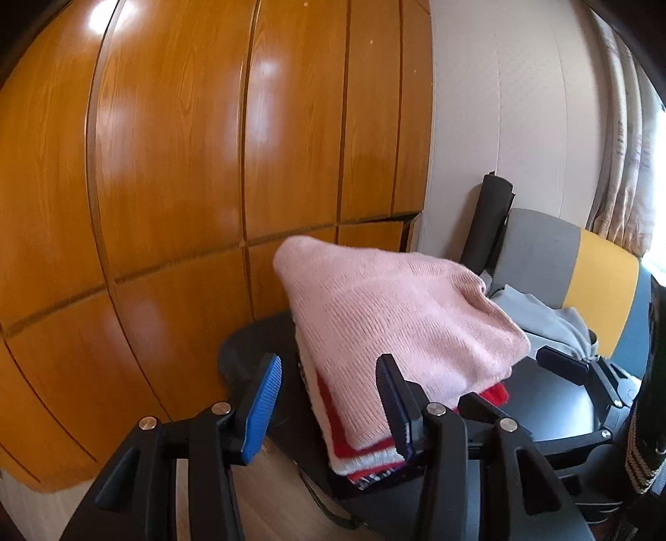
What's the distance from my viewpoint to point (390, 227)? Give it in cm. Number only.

114.2

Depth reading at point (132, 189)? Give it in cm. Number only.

38.6

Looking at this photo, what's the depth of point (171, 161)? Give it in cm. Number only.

42.6

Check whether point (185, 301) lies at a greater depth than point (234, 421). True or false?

true

